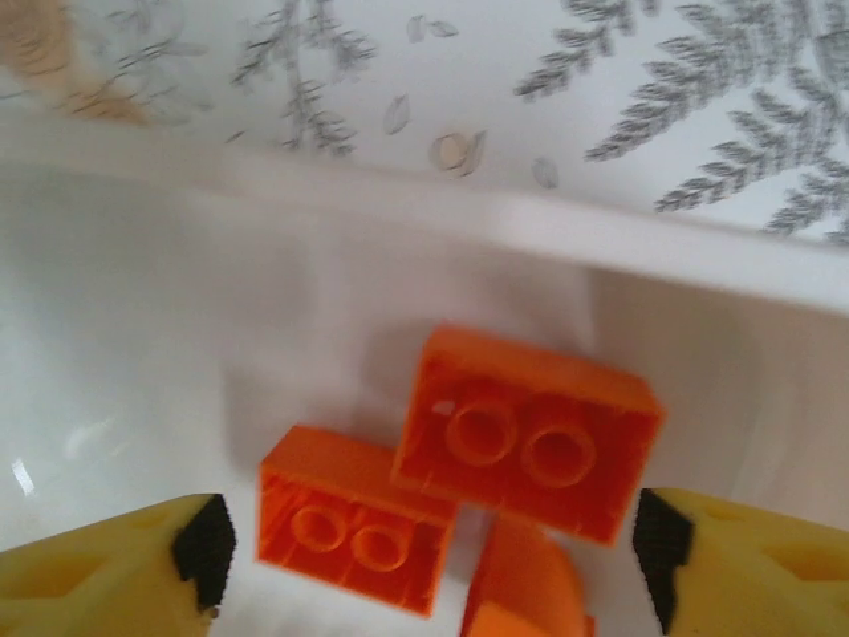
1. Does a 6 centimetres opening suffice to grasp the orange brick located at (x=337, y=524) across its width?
Yes
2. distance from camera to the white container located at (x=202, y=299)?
That's 14.0 centimetres.
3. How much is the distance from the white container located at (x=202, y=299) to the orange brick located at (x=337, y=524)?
Estimated: 6.9 centimetres.
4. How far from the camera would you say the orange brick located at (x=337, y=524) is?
12.3 centimetres or so.
